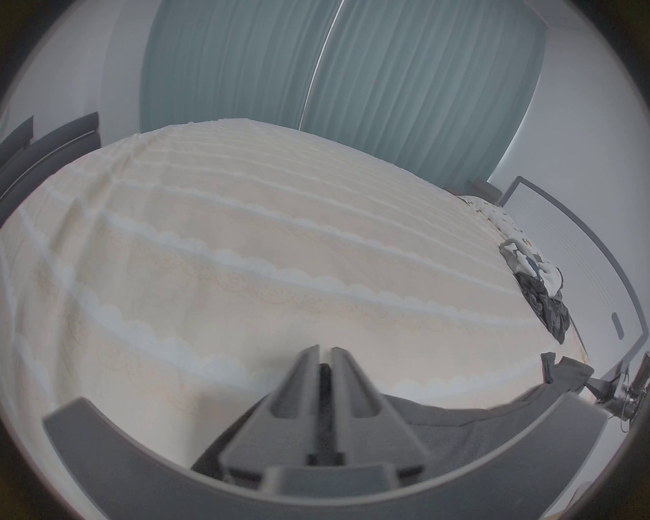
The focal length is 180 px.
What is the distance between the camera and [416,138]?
1.111 meters

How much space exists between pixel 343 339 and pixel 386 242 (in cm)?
14.9

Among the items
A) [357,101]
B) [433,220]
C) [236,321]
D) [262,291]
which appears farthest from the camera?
[357,101]

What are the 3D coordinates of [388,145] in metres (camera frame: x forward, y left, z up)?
(1.179, -0.494, 0.892)

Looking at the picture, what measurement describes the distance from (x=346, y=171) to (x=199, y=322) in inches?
17.81

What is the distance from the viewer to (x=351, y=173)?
1.379 ft

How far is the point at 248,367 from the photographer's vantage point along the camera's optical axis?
0.271 feet

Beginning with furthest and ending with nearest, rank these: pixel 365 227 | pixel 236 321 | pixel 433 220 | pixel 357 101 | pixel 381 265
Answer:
pixel 357 101 → pixel 433 220 → pixel 365 227 → pixel 381 265 → pixel 236 321

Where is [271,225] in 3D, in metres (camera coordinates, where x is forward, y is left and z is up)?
(0.173, 0.054, 0.035)

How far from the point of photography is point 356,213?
0.253m

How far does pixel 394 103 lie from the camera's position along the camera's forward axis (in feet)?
3.136

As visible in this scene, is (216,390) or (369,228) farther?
(369,228)

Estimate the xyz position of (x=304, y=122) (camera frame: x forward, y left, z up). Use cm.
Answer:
(109.7, 15.0, 101.9)

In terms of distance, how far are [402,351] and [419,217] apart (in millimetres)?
322

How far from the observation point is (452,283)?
0.683ft

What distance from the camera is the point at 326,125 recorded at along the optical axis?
1105 millimetres

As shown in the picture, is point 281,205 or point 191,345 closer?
point 191,345

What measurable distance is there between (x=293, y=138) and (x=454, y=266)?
0.695 meters

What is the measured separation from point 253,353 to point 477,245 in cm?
55.1

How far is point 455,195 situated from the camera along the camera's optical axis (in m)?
1.241

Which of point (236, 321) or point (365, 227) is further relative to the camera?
point (365, 227)

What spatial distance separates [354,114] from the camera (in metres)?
1.044

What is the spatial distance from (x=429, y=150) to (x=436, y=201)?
988 millimetres
